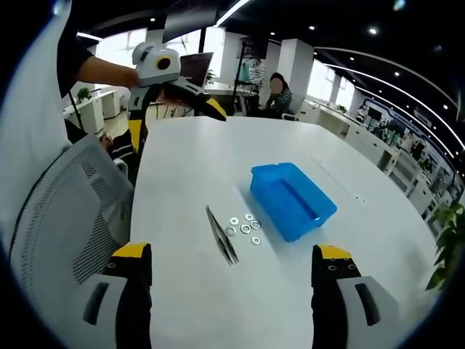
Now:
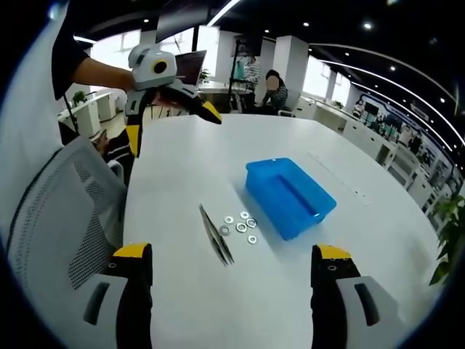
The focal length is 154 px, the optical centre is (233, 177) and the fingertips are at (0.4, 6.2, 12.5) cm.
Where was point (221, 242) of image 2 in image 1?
[227, 242]
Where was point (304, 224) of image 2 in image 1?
[305, 227]
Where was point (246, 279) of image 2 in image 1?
[249, 278]
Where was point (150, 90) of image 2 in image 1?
[153, 87]
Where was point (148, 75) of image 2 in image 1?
[152, 72]
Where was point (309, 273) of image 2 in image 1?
[309, 274]
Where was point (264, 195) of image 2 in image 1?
[268, 199]
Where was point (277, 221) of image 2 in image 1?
[279, 223]
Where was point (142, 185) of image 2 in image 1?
[148, 186]
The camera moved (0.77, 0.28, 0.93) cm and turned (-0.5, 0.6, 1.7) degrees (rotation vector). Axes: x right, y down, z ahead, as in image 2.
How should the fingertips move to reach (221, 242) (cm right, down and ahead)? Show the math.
Same point in image 1: (227, 242)
Lens distortion: small
Without the rotation = (227, 242) rotated by (0.5, -0.6, -1.7) degrees = (227, 241)
Shift in x = 227 - 221 = 6 px, too small to triangulate
Depth ≈ 22.2 cm
Right of the camera ≈ -1.9 cm
Down from the camera ≈ 10.0 cm
Offset = (right, down, depth) - fingertips = (-1.9, 10.0, 22.2) - (0.4, 6.2, 12.5) = (-2.3, 3.8, 9.7) cm
Between the fingers? no
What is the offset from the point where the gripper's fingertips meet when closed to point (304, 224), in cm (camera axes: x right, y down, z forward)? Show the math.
Same point in image 1: (305, 227)
Lens distortion: too large to triangulate
Depth ≈ 20.3 cm
Right of the camera ≈ 10.4 cm
Down from the camera ≈ 6.9 cm
Offset = (right, down, depth) - fingertips = (10.4, 6.9, 20.3) - (0.4, 6.2, 12.5) = (10.0, 0.7, 7.8) cm
Between the fingers? no
